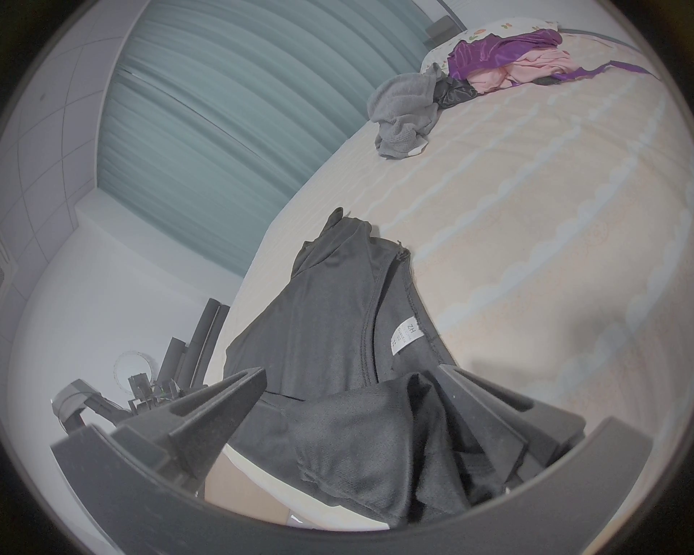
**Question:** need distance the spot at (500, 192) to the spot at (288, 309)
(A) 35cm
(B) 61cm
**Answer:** A

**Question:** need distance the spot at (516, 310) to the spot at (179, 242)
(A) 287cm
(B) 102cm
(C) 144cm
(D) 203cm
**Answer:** A

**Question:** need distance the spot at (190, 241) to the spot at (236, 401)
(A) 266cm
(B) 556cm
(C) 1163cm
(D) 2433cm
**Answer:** A

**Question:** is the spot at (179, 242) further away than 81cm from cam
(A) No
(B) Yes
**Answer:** B

